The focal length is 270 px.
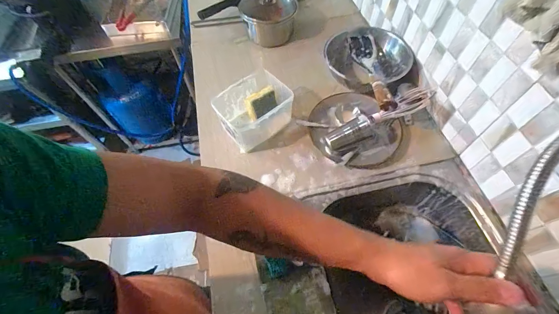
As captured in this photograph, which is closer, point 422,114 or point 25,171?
point 25,171

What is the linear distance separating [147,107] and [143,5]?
46.2 cm

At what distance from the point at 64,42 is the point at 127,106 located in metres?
0.35

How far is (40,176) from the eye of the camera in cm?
22.8

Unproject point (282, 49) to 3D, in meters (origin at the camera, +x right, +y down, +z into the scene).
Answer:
(0.011, -0.338, 0.843)

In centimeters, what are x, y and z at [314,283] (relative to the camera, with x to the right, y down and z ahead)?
(6.6, 23.5, 49.8)

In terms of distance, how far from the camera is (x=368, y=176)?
1.999 ft

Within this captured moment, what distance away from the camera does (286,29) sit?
0.81 m

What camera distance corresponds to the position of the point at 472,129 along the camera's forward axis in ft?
1.86

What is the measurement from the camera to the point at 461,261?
28.0cm

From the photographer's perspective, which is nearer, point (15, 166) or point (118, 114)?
point (15, 166)

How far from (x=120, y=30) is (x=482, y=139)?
1218 millimetres

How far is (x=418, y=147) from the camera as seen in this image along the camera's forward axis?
25.26 inches

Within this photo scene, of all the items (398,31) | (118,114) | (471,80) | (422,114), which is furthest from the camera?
(118,114)

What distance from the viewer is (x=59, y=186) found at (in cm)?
23.7

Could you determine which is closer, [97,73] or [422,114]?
[422,114]

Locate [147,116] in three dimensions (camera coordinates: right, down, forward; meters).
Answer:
(-0.690, -0.215, 1.407)

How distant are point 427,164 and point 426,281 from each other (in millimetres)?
415

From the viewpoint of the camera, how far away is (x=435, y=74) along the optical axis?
25.01 inches

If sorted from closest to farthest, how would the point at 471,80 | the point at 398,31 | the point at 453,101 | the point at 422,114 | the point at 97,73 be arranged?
the point at 471,80
the point at 453,101
the point at 422,114
the point at 398,31
the point at 97,73

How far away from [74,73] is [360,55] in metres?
1.18

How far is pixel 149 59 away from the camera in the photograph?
1.15 metres

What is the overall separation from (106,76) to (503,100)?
4.601 ft
